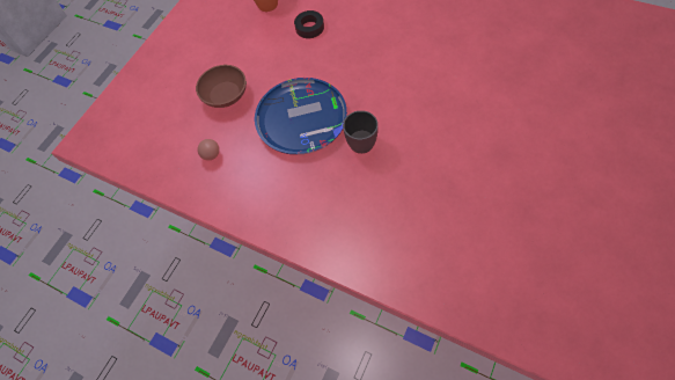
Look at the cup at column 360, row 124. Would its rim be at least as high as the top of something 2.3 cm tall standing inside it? yes
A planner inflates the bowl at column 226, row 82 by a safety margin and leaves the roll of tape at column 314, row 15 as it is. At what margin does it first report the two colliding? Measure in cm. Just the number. 14.8
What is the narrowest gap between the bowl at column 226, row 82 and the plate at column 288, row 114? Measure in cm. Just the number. 3.3
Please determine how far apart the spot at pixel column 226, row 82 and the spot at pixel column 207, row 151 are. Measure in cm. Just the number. 17.0
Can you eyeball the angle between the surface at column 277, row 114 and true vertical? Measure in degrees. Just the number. 90
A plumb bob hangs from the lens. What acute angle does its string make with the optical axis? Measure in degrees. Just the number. 28
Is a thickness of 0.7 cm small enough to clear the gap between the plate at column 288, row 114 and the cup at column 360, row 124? yes
